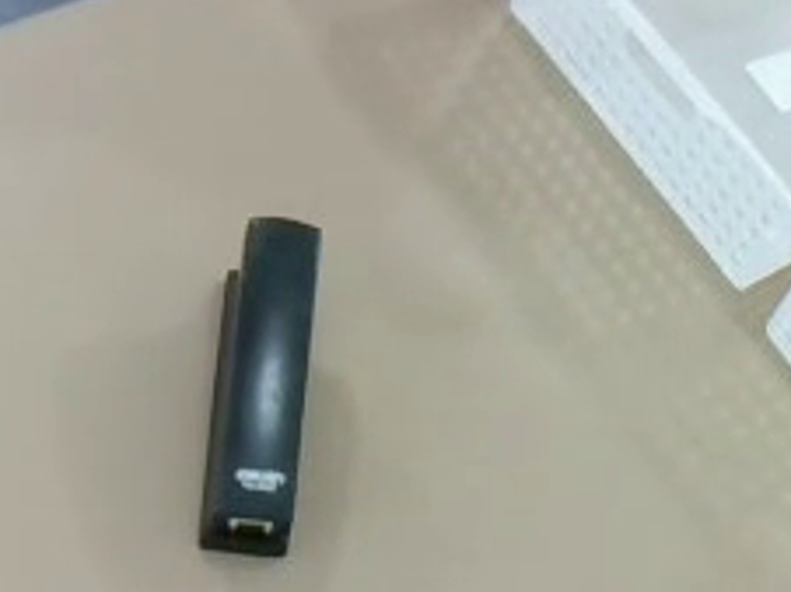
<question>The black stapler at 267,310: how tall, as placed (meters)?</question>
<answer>0.060 meters</answer>
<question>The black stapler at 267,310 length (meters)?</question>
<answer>0.120 meters</answer>
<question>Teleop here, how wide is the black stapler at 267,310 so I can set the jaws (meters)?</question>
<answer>0.033 meters</answer>
